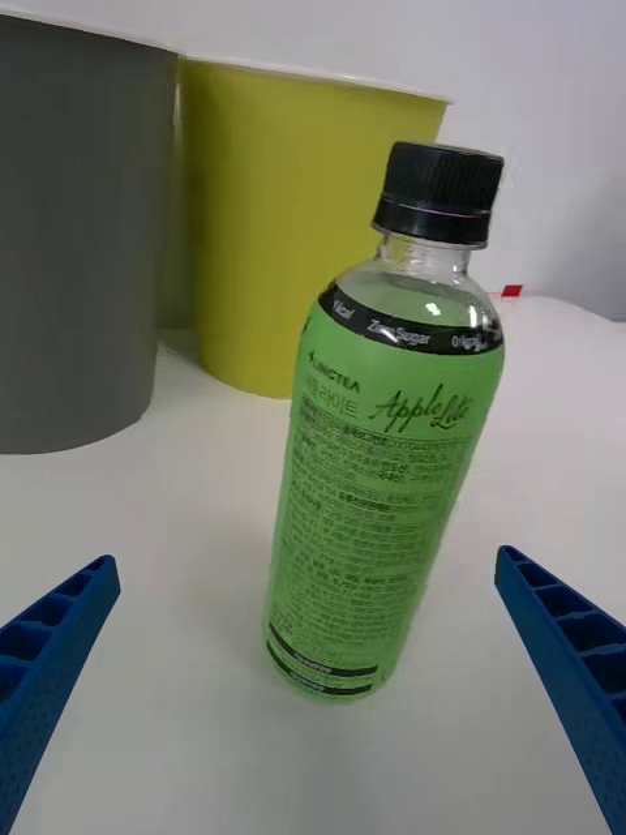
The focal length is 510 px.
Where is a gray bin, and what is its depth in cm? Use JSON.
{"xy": [85, 149], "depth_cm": 24.4}
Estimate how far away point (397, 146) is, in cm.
13.2
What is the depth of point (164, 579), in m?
0.254
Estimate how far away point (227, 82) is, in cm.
30.4
